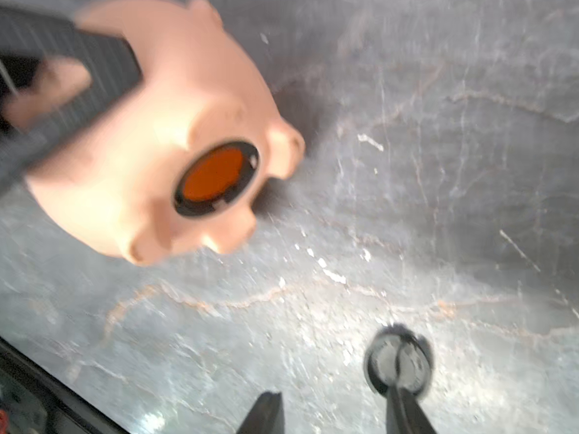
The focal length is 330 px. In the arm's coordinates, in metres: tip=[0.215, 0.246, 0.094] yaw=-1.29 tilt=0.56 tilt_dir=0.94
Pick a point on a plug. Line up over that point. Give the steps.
Plug: at (398, 357)
Spot straight below the gripper: (404, 313)
Offset right in the picture ≈ -0.003 m
Offset up in the picture ≈ -0.023 m
Picture right, in the arm's axes = (cos(yaw), sin(yaw)) = (cos(-1.29), sin(-1.29)) = (0.277, -0.961)
Picture up, in the arm's axes = (-sin(yaw), cos(yaw)) = (0.961, 0.277)
Move = offset right × picture right + offset up × picture up = -0.003 × (0.277, -0.961) + (-0.023) × (0.961, 0.277) = (-0.023, -0.003) m
New position = tip + move = (0.215, 0.246) + (-0.023, -0.003) = (0.192, 0.243) m
Length of the move = √((-0.023)² + (-0.003)²) = 0.023 m
Lined up already (within 0.02 m)? 0.023 ≥ 0.02, so no
